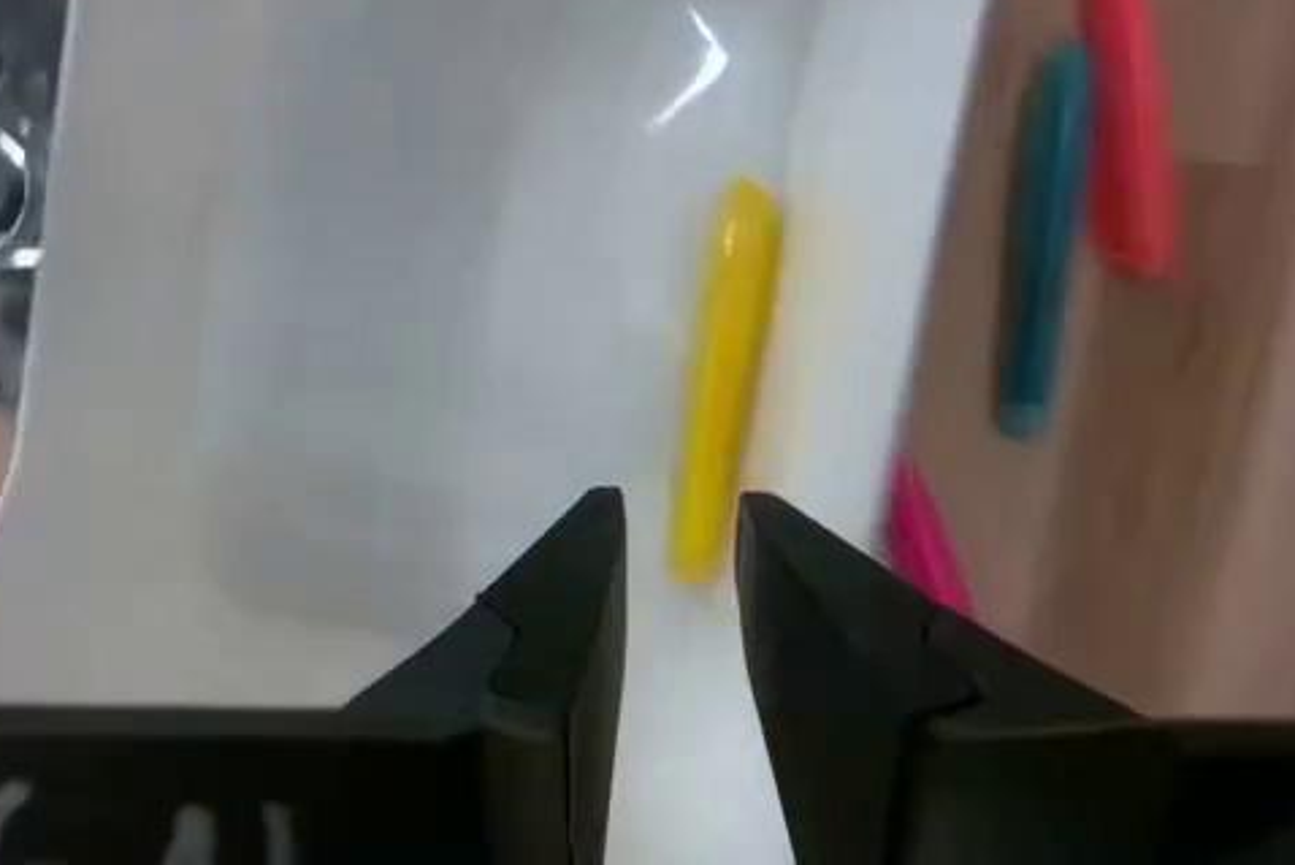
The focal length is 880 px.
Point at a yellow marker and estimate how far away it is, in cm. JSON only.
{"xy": [751, 215], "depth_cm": 19.4}
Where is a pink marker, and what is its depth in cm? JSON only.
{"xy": [919, 549], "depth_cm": 20.0}
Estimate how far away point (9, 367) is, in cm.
19.0
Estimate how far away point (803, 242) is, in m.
0.20
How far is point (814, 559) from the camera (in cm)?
8.5
